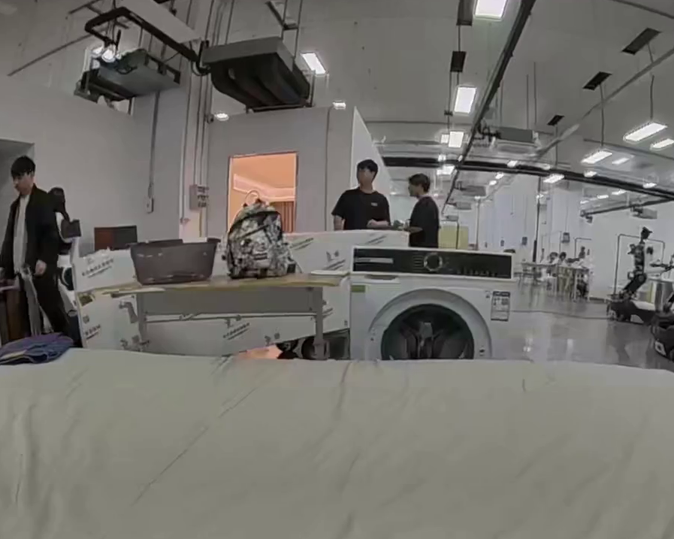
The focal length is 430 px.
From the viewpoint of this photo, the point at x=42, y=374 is 2.9 ft away.
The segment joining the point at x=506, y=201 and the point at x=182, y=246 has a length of 22.4 ft.
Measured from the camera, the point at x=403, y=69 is 25.0 ft away.
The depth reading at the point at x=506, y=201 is 23.9 ft.
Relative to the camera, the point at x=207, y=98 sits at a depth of 21.6 ft.
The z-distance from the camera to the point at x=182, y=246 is 5.1 ft.
